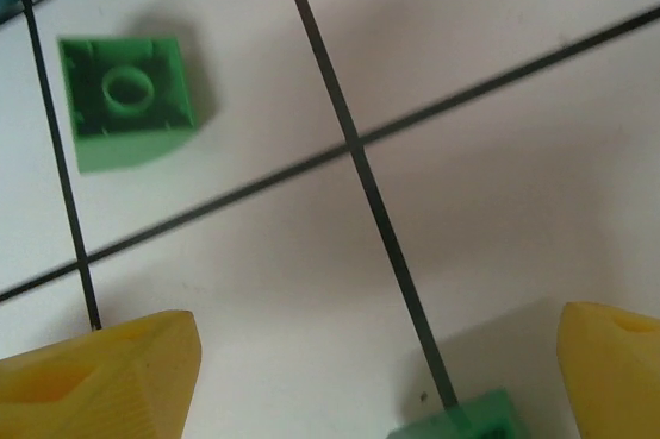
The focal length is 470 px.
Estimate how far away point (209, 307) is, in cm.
13.9
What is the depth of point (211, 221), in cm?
14.3
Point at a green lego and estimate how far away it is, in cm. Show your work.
Position in the image: (131, 112)
Opposite edges: (120, 38), (139, 163)
Apparent size = √((139 − 120)² + (163 − 38)²) = 126 px
Physical size ≈ 3.8 cm
Distance = focal length × physical size / apparent size = 470 × 3.8 / 126 = 14.2 cm
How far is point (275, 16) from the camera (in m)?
0.147
